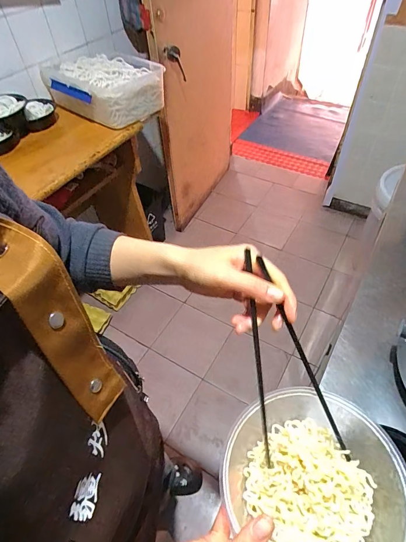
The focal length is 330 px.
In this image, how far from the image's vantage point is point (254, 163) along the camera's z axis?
2.642m

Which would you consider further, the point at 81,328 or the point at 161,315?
the point at 161,315

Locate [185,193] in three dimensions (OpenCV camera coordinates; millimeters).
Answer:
(-103, -465, 1956)

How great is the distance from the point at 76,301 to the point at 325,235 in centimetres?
206.7

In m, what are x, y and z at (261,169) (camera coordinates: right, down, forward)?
(0.458, -0.795, 2.541)

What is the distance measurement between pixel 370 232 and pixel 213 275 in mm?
1948

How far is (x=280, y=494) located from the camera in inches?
12.80

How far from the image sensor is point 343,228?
2073 millimetres

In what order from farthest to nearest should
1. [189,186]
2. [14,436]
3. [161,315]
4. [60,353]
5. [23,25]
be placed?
[189,186] → [161,315] → [23,25] → [60,353] → [14,436]

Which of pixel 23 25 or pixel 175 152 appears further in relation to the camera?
pixel 175 152

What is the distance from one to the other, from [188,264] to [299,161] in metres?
2.563

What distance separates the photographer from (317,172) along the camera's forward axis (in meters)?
2.541

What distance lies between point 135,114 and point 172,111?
586 millimetres

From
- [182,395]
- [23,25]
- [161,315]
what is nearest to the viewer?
[23,25]

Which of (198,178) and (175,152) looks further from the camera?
(198,178)

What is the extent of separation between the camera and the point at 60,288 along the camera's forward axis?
0.714 feet

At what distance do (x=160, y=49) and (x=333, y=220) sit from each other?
1417 mm

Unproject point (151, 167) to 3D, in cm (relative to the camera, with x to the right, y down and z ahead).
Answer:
(-34.5, -69.2, 217.5)

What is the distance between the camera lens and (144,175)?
2.232m

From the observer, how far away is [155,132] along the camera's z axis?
1.850m

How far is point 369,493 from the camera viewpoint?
33.2cm

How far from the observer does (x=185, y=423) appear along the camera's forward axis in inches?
55.22

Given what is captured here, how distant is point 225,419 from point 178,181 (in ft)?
4.260
